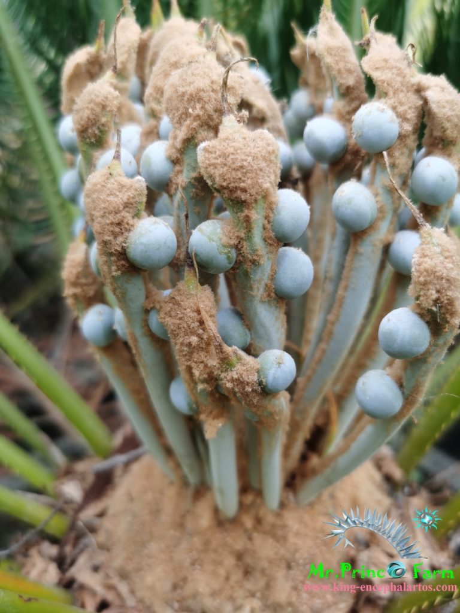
> Let me know the depth of the seed with green tinge @ (211,248). Give it in centimeters. A rough figure will do.
It's 51 cm away.
> Please report the distance between the lens and the brown fuzzy sporophyll tip @ (114,215). Give it in centimeters. A rough figure will do.
Roughly 51 cm.
> What depth does the camera see the surface at (451,106) at? Give it in centimeters. A rough figure will do.
The camera is 55 cm from the surface at (451,106).
